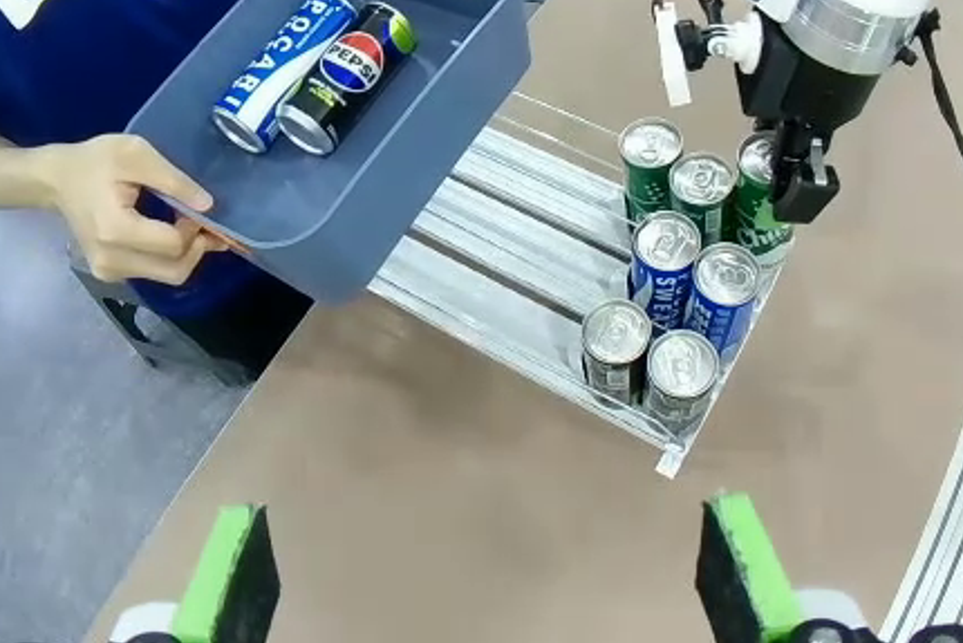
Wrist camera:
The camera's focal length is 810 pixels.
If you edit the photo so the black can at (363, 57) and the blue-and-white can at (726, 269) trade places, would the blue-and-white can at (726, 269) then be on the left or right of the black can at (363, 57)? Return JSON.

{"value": "left"}

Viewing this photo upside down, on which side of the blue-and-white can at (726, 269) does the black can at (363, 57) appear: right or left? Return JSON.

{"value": "right"}

